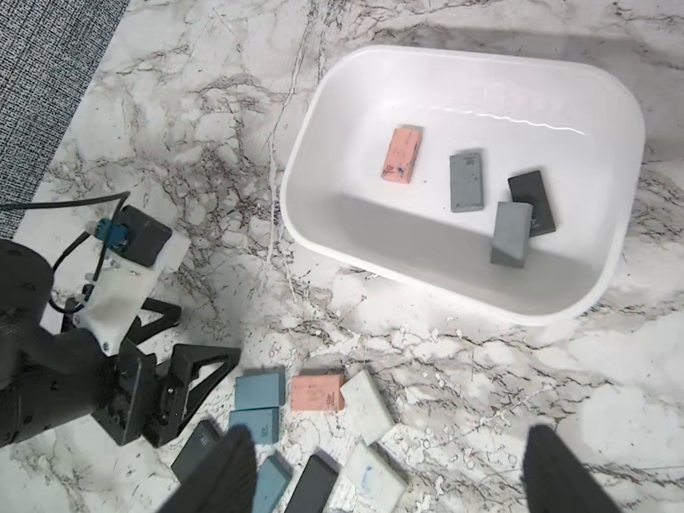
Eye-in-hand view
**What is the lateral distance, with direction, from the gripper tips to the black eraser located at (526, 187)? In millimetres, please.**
right 101 mm

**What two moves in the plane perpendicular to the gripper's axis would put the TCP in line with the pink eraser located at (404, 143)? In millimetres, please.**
right 9 mm and down 39 mm

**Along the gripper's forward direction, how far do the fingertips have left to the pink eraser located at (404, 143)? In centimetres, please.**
~30.7 cm

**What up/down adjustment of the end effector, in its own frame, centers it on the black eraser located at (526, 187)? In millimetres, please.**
down 50 mm

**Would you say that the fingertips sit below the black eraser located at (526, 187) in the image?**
yes

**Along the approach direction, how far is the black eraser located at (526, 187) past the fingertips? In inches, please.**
~9.6 in

